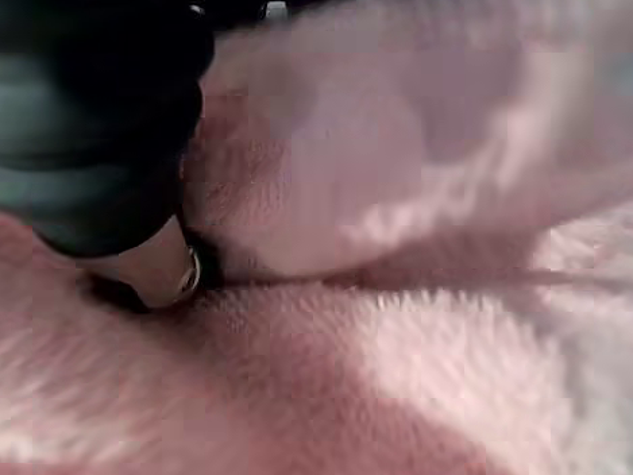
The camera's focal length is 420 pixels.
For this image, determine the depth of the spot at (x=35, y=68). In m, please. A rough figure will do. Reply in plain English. The spot at (x=35, y=68) lies at roughly 0.06 m from the camera.
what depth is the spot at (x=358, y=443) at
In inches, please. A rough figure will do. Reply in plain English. In camera coordinates, the spot at (x=358, y=443) has a depth of 3 in.
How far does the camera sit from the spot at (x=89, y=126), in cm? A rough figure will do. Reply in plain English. Measured from the camera, the spot at (x=89, y=126) is 6 cm away.
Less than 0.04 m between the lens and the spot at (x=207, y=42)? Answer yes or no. no
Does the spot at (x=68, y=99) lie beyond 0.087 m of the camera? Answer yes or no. no
